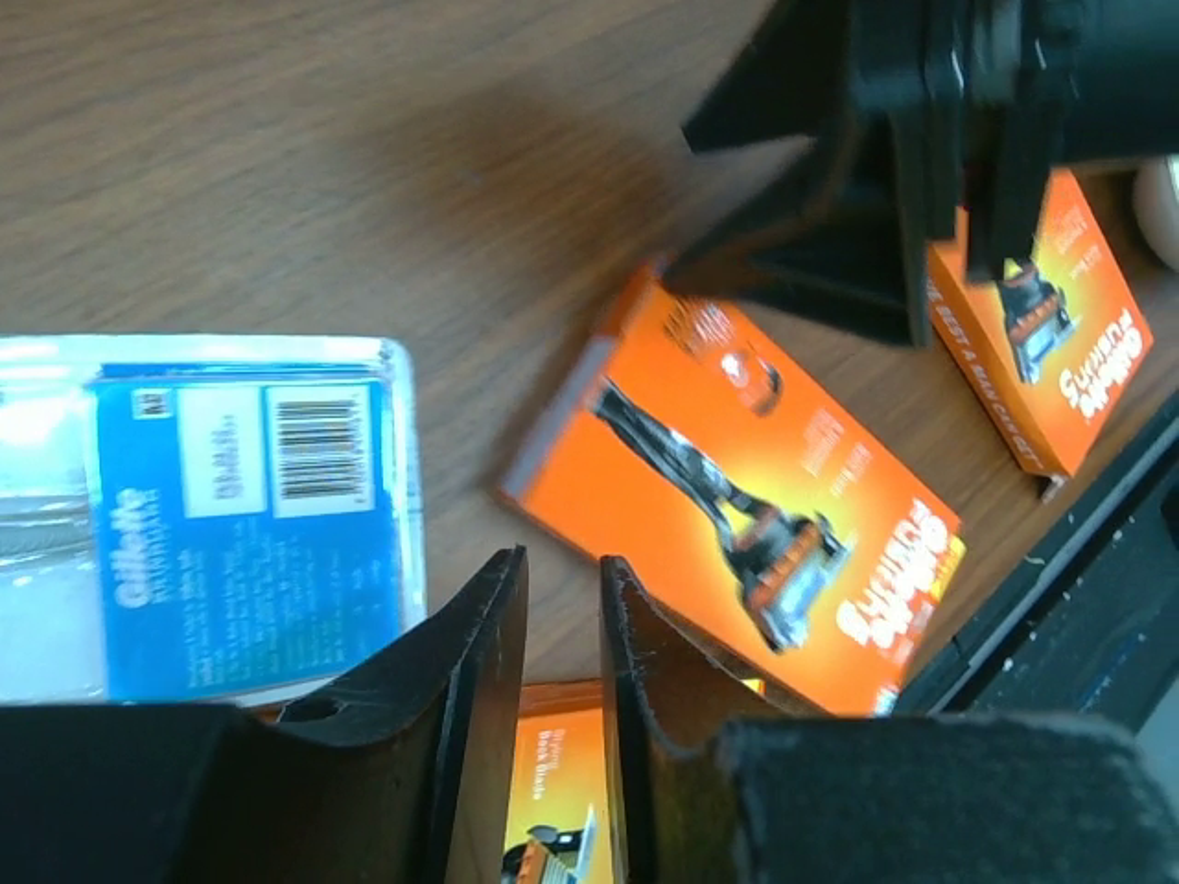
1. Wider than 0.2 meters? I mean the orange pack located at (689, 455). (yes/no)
No
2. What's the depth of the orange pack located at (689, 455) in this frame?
I'd say 0.242 meters.
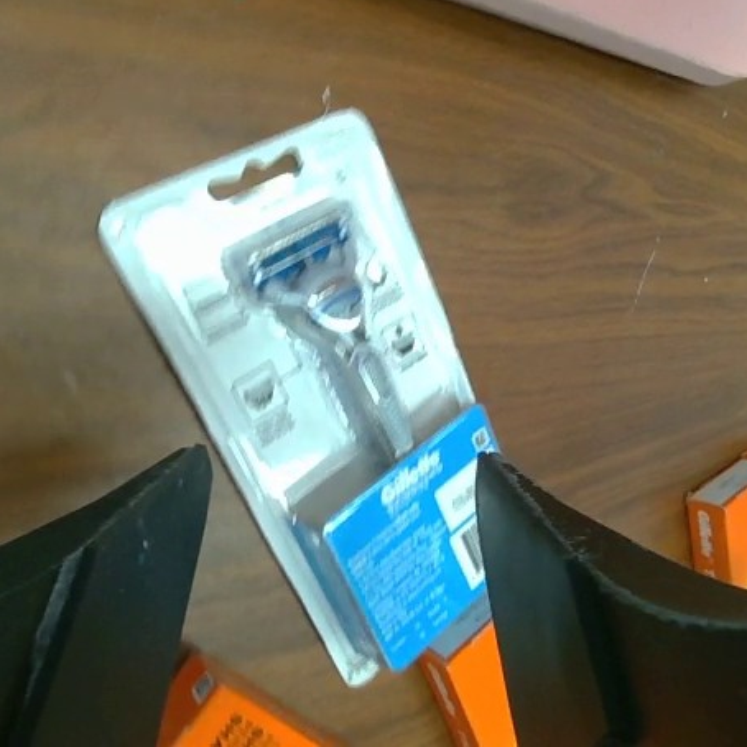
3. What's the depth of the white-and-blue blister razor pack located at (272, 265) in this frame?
I'd say 0.214 meters.
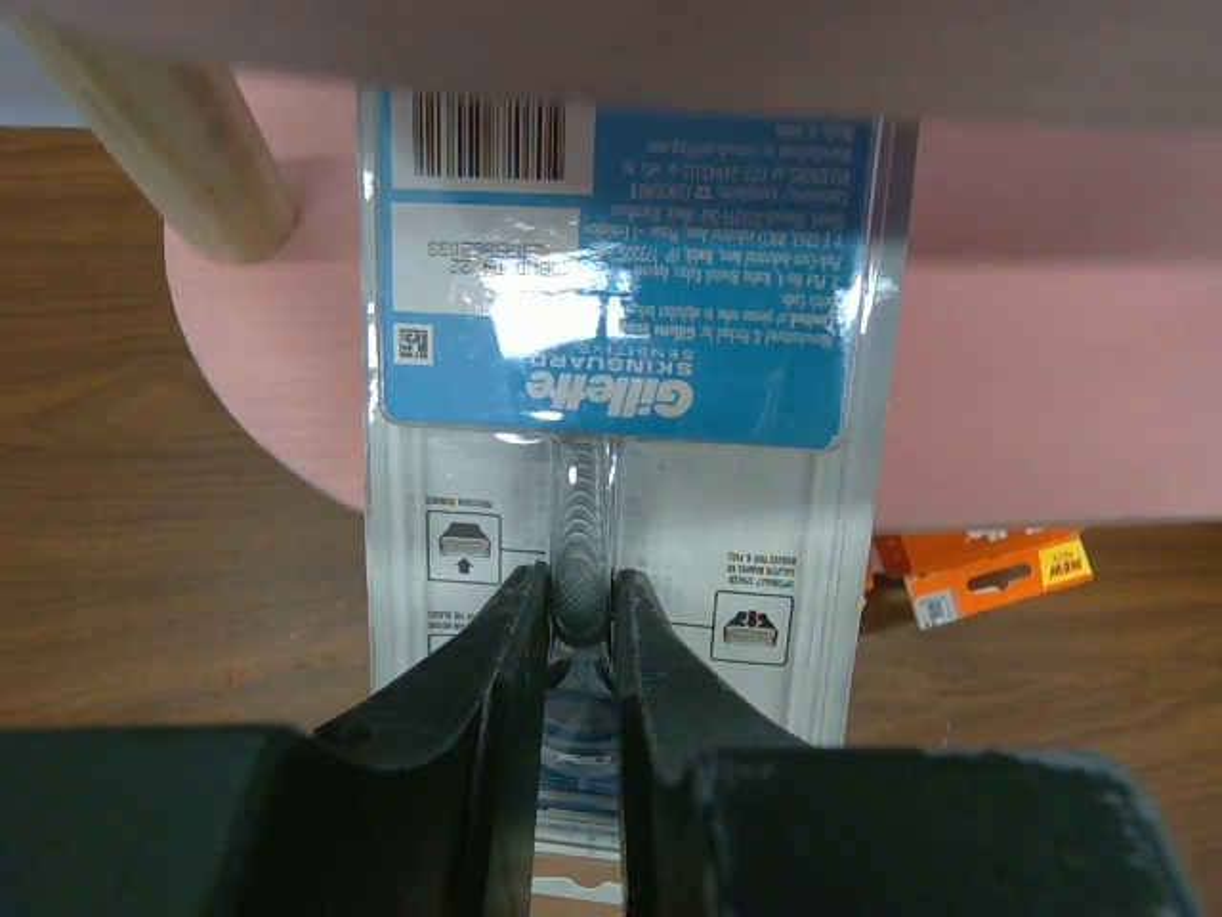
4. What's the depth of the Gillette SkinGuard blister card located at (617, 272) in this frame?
I'd say 0.136 meters.
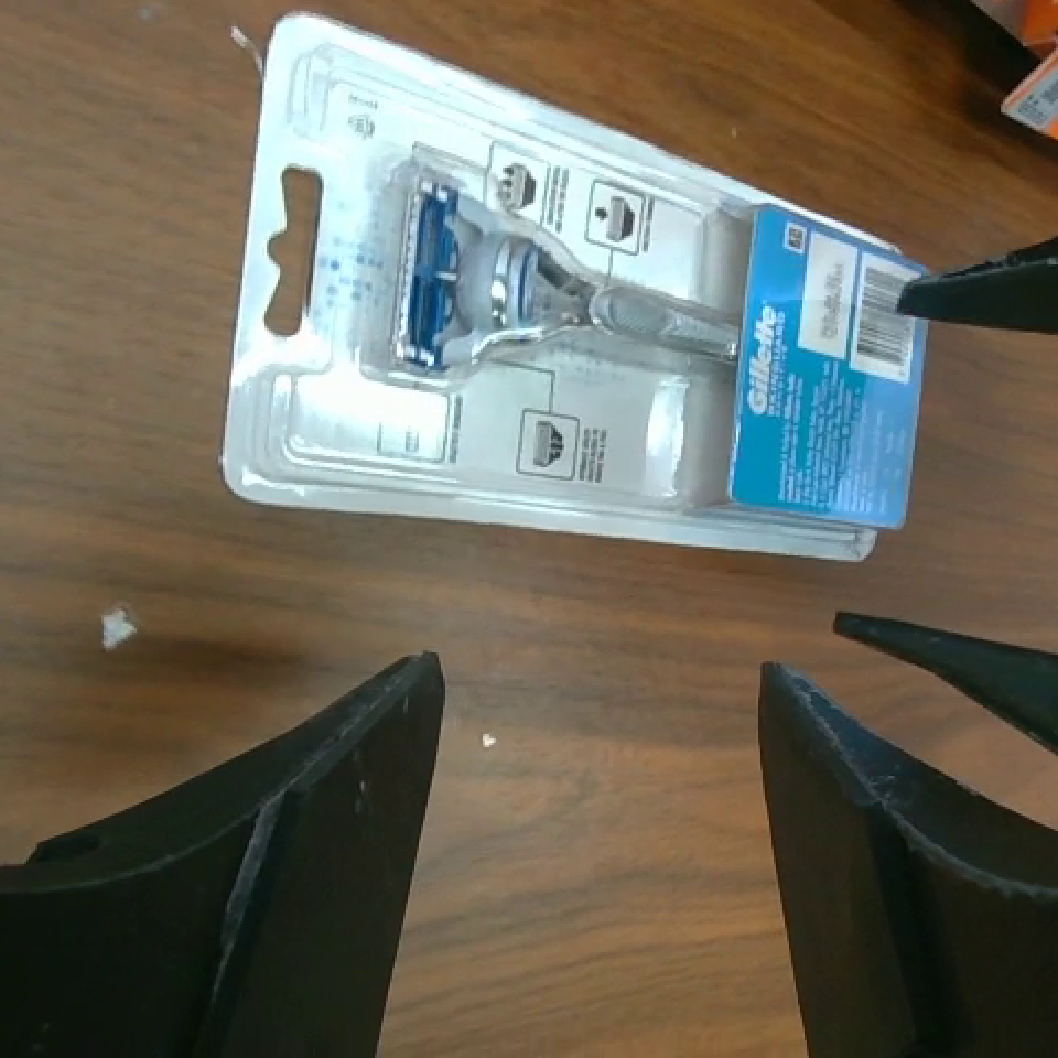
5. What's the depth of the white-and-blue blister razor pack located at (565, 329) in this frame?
I'd say 0.205 meters.
